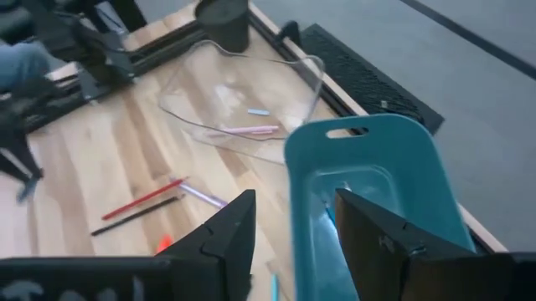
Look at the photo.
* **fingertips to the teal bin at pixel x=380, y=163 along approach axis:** 300 millimeters
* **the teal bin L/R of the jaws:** Right
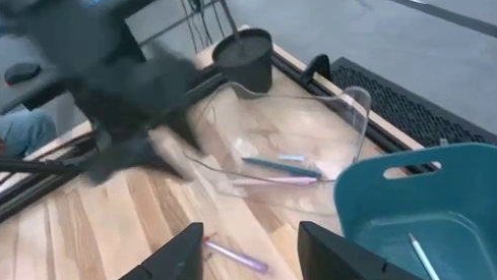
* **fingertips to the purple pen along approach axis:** 300 millimeters
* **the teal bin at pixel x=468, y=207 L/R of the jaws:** Right
